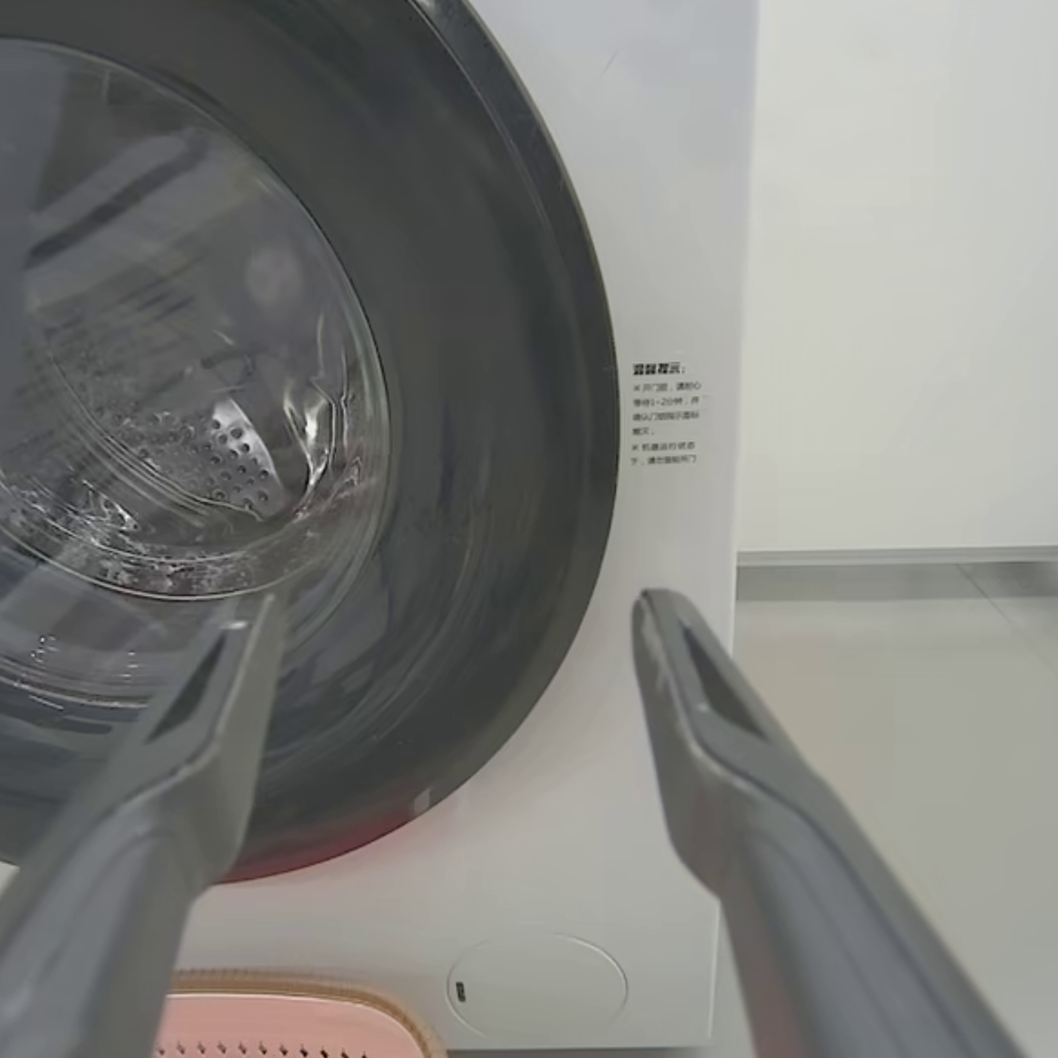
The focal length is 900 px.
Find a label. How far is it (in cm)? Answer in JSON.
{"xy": [669, 393], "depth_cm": 39.2}
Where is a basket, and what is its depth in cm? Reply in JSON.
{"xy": [257, 1024], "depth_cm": 49.5}
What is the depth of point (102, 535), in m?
0.477
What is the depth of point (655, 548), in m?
0.424
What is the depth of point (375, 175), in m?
0.342
